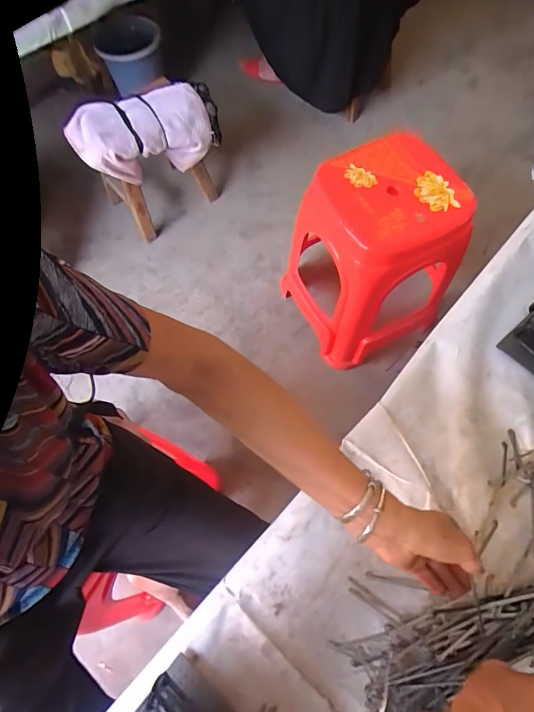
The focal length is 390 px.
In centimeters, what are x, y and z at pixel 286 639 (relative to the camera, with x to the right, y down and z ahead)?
(2.2, 31.7, 43.4)

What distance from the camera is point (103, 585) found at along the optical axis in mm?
646

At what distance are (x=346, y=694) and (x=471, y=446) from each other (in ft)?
1.022

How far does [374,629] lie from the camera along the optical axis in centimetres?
43.8

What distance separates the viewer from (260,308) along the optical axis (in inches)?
55.93

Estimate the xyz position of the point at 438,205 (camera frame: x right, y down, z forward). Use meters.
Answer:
(0.361, -0.316, 0.819)

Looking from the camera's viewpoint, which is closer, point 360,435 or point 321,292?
point 360,435

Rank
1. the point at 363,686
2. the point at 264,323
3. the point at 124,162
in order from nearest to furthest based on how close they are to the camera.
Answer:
1. the point at 363,686
2. the point at 124,162
3. the point at 264,323

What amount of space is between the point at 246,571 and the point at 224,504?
0.429 feet

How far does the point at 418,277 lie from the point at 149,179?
111.1 cm

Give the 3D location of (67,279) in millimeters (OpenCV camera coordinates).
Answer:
(-132, -50, 257)

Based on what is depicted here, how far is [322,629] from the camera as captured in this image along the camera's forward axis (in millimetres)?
440

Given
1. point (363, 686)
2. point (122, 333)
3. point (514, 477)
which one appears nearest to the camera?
point (122, 333)

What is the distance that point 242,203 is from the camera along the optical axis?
1.443 meters

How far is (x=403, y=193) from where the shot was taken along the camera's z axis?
32.73 inches

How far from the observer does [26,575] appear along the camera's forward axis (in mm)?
436

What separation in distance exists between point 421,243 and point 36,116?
168.2cm

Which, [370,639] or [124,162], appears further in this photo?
[124,162]

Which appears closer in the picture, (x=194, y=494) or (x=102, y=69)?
(x=194, y=494)

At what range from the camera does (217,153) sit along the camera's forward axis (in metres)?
1.455

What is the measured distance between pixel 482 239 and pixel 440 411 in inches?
42.18

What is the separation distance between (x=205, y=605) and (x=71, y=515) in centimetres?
19.3

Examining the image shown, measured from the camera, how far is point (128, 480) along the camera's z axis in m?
0.558
